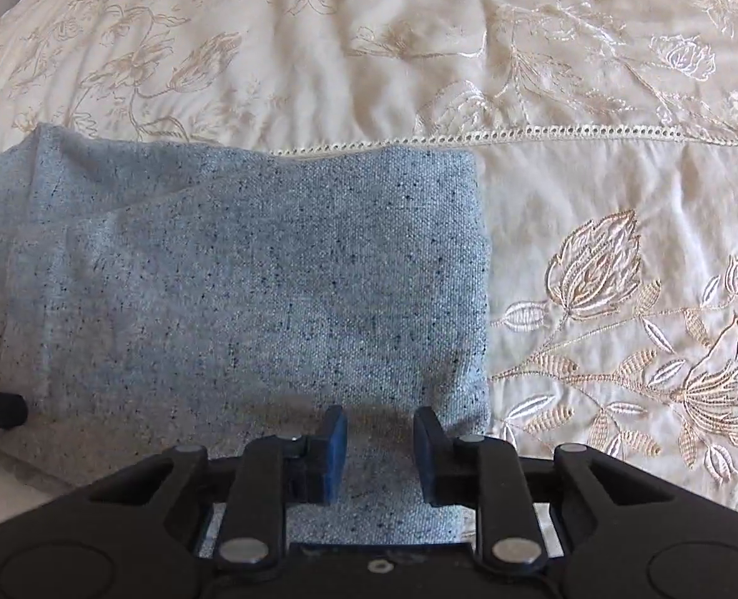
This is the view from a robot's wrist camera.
Query: Camera-to-spot at pixel <369, 431> range?
a: 3.6 cm b: 16.1 cm c: 9.7 cm d: 5.9 cm
Result: b
Query: Of the spot at pixel <185, 336> and the spot at pixel <260, 31>, which one is farther from the camera?
a: the spot at pixel <260, 31> b: the spot at pixel <185, 336>
Result: a
Query: Depth reading at the spot at pixel <252, 238>?
a: 19.4 cm b: 76.9 cm c: 38.6 cm d: 153.0 cm
Result: a
Query: Which one is more in the foreground, the spot at pixel <579, 533> or the spot at pixel <495, 272>?
a: the spot at pixel <495, 272> b: the spot at pixel <579, 533>
Result: b
